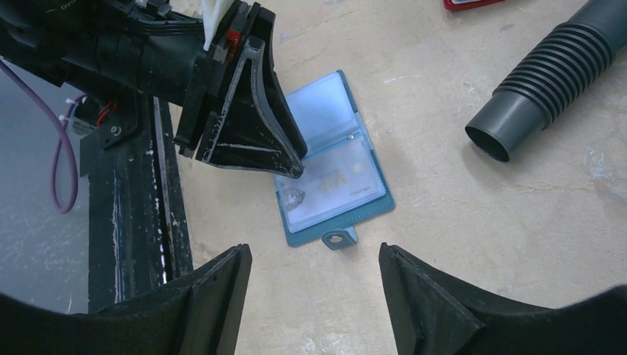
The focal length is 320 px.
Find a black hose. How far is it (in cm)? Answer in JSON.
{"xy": [573, 55], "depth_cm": 21.4}
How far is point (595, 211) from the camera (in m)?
0.218
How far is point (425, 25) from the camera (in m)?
0.315
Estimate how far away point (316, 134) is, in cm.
32.3
